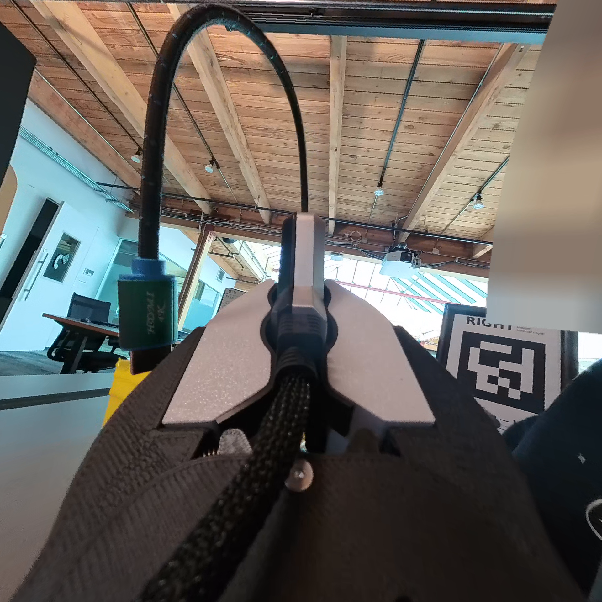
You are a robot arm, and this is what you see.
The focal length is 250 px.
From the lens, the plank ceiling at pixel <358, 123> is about two hundred seventy-six centimetres away.
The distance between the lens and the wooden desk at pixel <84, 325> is two hundred six centimetres.
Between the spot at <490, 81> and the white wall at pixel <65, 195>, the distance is five hundred seventy-six centimetres.
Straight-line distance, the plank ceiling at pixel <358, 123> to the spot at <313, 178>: one hundred nine centimetres.
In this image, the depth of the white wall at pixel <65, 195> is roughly four hundred fourteen centimetres.
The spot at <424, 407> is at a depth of seven centimetres.
